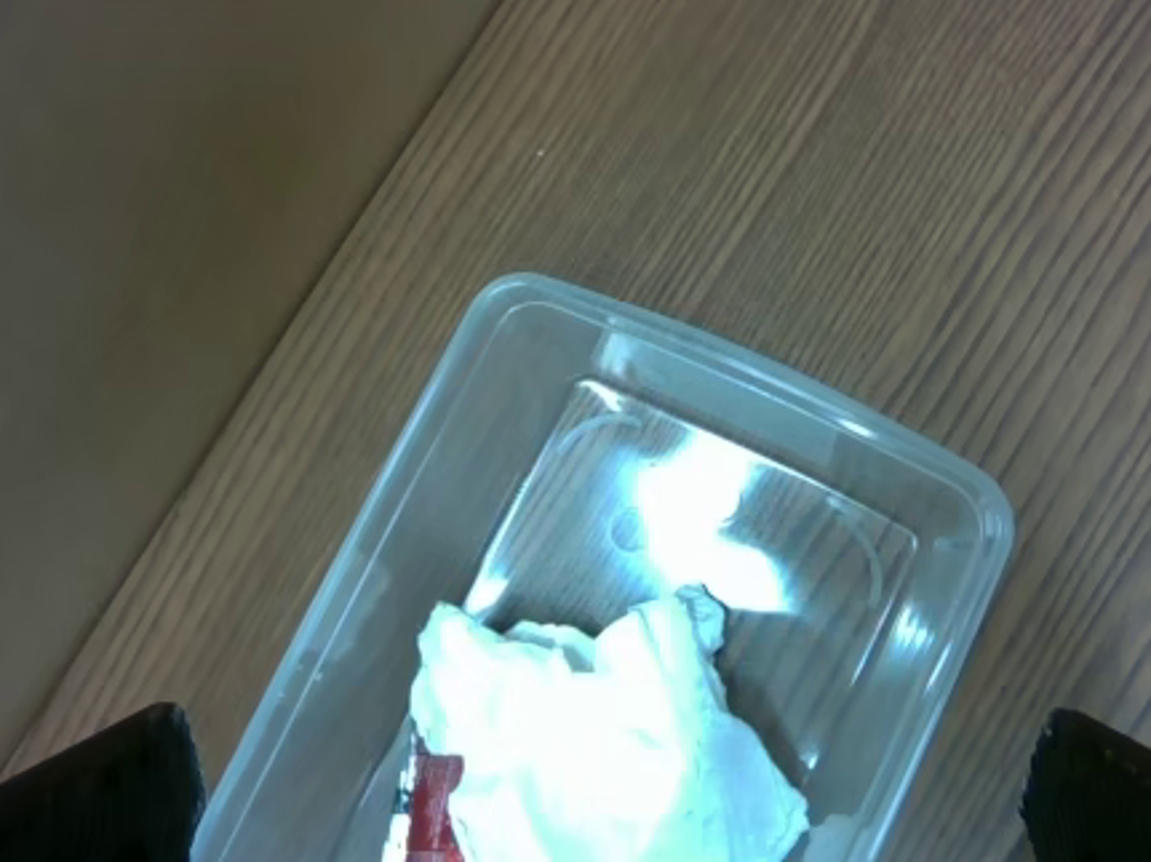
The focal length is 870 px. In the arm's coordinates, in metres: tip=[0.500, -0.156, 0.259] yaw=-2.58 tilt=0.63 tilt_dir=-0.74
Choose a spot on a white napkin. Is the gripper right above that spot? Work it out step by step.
White napkin: at (626, 801)
Where the gripper would land: (740, 637)
Gap right in the picture: about -0.040 m
Gap up in the picture: about -0.058 m
Picture right, in the arm's axes = (cos(yaw), sin(yaw)) = (cos(-2.58), sin(-2.58)) = (-0.846, -0.533)
Picture up, in the arm's axes = (-sin(yaw), cos(yaw)) = (0.533, -0.846)
Move = gap right * picture right + gap up * picture up = -0.040 * (-0.846, -0.533) + (-0.058) * (0.533, -0.846) = (0.003, 0.070) m
Target = tip + move = (0.500, -0.156) + (0.003, 0.070) = (0.503, -0.086) m
Distance to move = sqrt(0.003^2 + 0.070^2) = 0.070 m
Lined up (within 0.02 m)? 0.070 >= 0.02, so no
